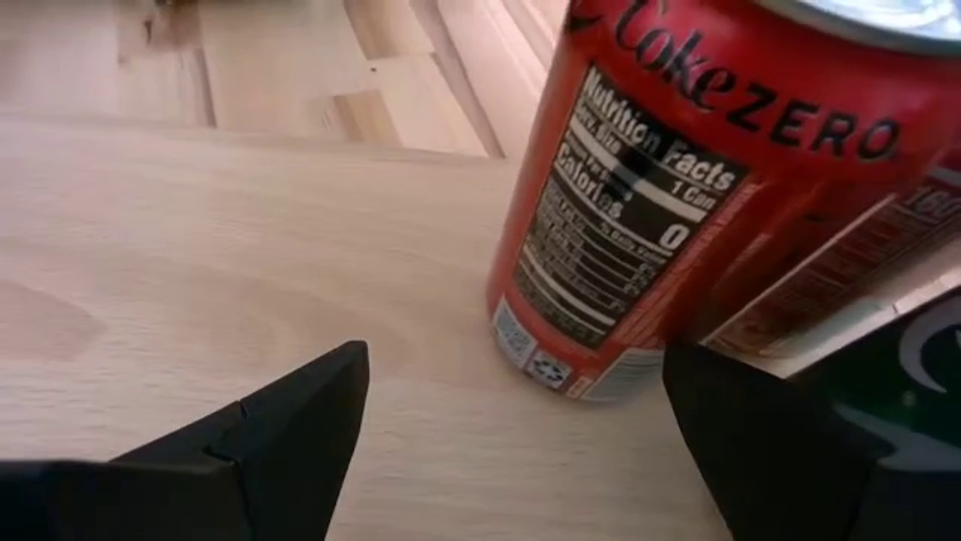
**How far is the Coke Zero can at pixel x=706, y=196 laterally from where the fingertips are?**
Right by 2.7 cm

